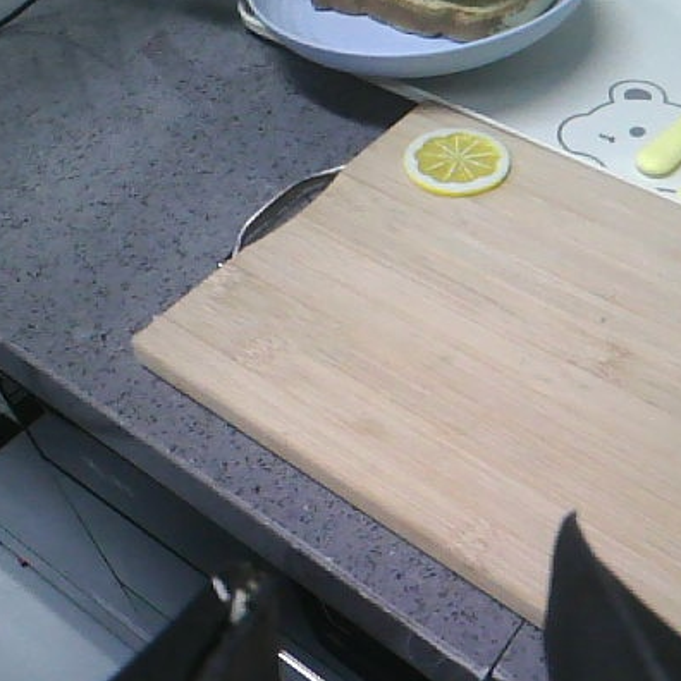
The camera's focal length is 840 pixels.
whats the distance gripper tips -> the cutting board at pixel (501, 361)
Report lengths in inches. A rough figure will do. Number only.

11

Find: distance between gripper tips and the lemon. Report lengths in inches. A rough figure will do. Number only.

15

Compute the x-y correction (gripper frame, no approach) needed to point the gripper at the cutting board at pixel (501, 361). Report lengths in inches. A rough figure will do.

2 to the right, then 2 down

